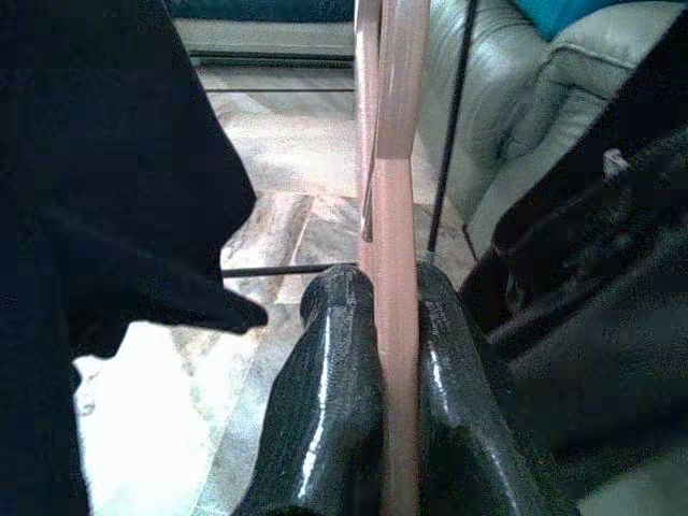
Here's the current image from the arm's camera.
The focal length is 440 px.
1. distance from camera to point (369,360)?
2.5 in
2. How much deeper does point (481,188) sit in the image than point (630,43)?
14.2 in
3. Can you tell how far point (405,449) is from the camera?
2.5 in
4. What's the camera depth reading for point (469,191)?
36.8 in
